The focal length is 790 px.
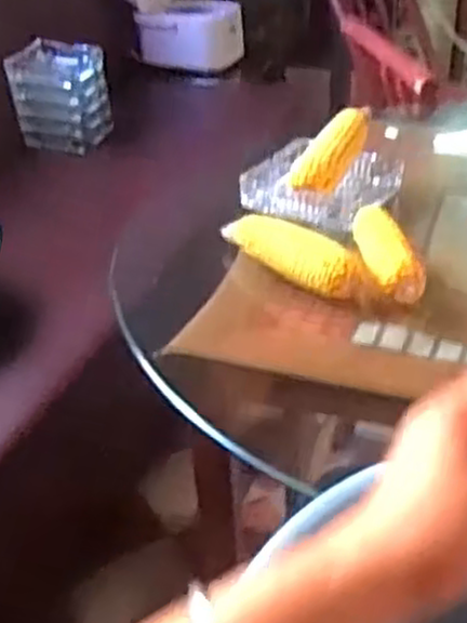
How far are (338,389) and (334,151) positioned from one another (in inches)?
13.32

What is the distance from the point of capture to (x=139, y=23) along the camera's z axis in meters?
1.962

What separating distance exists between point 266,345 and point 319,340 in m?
0.049

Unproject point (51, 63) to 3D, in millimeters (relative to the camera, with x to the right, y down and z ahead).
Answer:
(-360, -498, 1687)

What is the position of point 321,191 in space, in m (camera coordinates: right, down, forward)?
(0.099, -0.130, 0.871)

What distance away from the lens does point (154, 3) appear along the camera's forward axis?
203.1 cm

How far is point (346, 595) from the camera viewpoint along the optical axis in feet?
0.929

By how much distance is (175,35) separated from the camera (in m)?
1.993

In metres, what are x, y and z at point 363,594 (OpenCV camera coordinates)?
(0.049, 0.106, 0.284)

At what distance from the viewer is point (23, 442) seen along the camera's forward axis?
2.836 ft

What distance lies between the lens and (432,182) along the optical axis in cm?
96.8

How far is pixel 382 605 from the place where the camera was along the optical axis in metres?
0.287

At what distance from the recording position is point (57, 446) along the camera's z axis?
86.4 centimetres

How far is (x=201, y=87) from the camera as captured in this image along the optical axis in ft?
6.931
